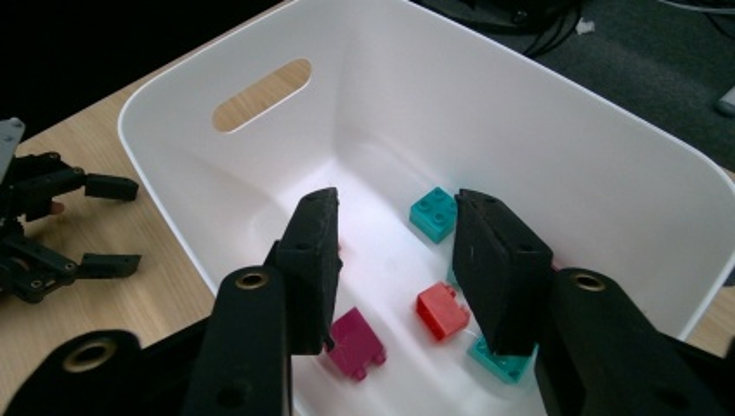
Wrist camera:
### Which of the magenta brick at (357,344) and the teal brick at (435,214) is at the front, depth-wise?
the magenta brick

### By what amount is pixel (687,71) deeper than pixel (557,257) in m?
about 0.979 m

### Looking at this photo, what's the depth of the red brick at (442,311) in m?
about 0.251 m

### From the camera, how far is pixel (669,302) in m?
about 0.146 m

### Find the depth of pixel (340,111). [m]
about 0.326 m

### i need the depth for pixel (215,169)
[m]
about 0.275 m

### Kindly provide the distance between the red brick at (442,311) and the teal brick at (435,214). [m]
about 0.073 m

### distance the magenta brick at (357,344) and pixel (548,144)
[m]
about 0.169 m

